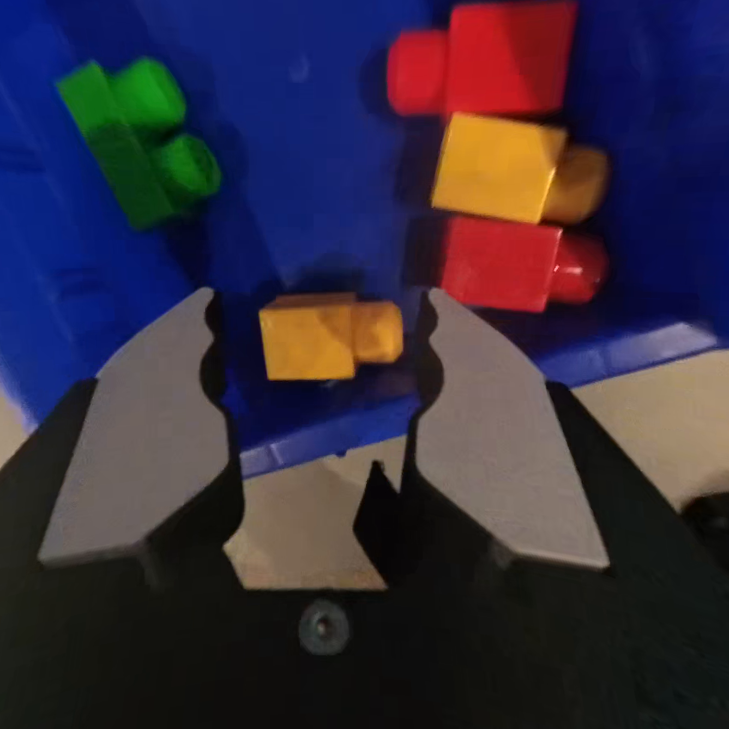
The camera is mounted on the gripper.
Question: Which of these is closer to the viewer: point (0, 506) or point (580, 131)?
Answer: point (0, 506)

Question: how far away is point (0, 506) from point (580, 131)
Measure in centimetres.
Answer: 20.0 centimetres

Question: What's the 3D distance point (105, 331) to point (8, 249)? Measure in centimetres.
Answer: 4.1 centimetres

Question: Please tell me whether point (474, 590) or point (301, 310) is farther from the camera.
Answer: point (301, 310)

Question: How far into the scene is point (127, 89), counting from the camera? Measure in centimetres.
Answer: 15.2 centimetres

Question: Point (105, 331) is how far from the camera? Measure in centimetres.
Answer: 15.6 centimetres

